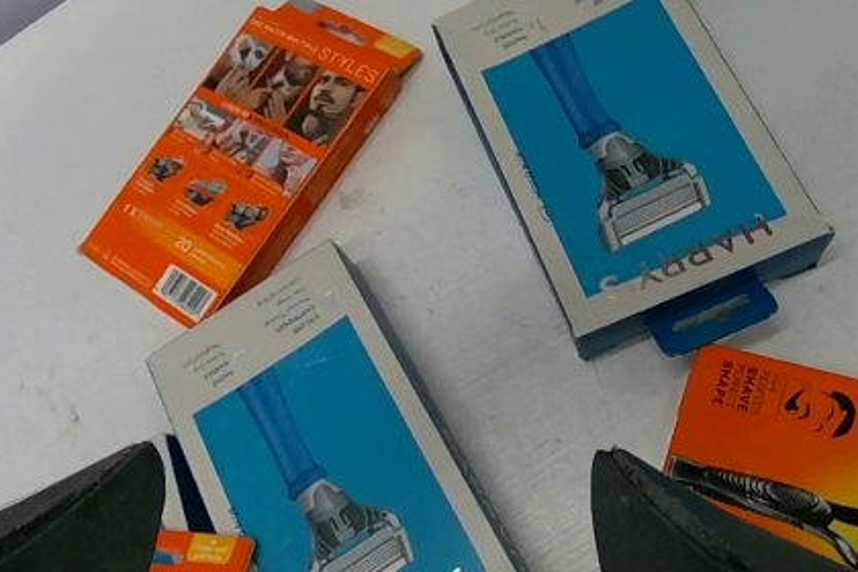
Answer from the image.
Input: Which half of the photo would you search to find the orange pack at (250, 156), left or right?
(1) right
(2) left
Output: 2
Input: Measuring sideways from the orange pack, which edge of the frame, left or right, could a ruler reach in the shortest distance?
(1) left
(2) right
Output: 1
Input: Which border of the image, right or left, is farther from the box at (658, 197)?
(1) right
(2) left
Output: 2
